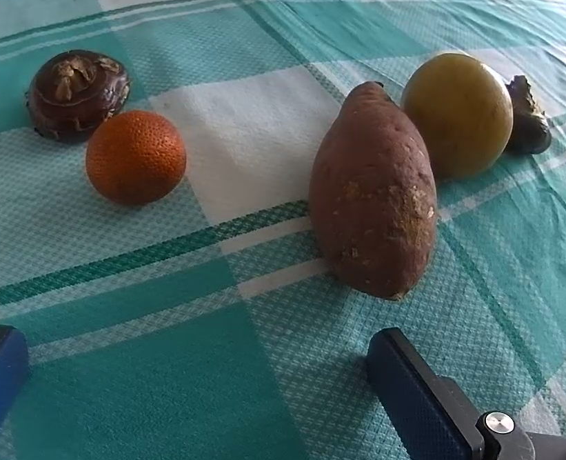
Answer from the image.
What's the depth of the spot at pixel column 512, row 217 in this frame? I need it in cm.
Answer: About 16 cm.
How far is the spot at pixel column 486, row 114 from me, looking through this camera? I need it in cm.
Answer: Close to 14 cm.
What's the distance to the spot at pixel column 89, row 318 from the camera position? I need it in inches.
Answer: The camera is 4 in from the spot at pixel column 89, row 318.
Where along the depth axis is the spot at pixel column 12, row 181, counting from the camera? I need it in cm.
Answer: 13 cm or so.
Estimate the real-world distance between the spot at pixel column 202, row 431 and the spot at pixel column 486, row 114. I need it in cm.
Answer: 14 cm or so.
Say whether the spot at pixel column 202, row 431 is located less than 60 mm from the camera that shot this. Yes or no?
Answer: no
